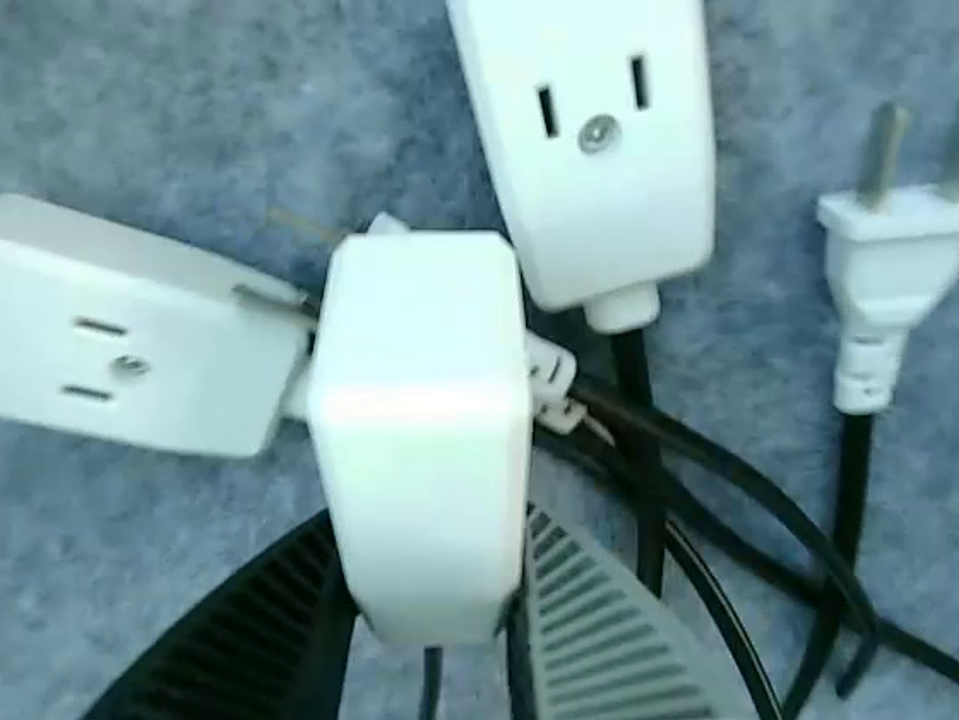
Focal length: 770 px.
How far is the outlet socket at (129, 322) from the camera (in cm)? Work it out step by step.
Actual span: about 3.2 cm
Endpoints: (106, 439), (147, 234)
Span in pixels = sqrt((147 - 106)^2 + (439 - 234)^2) = 209 px
Distance from the camera = focal length * actual span / span in pixels = 770 * 3.2 / 209 = 11.8 cm
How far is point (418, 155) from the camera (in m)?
0.121
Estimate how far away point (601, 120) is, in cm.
10.1
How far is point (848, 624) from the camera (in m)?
0.169
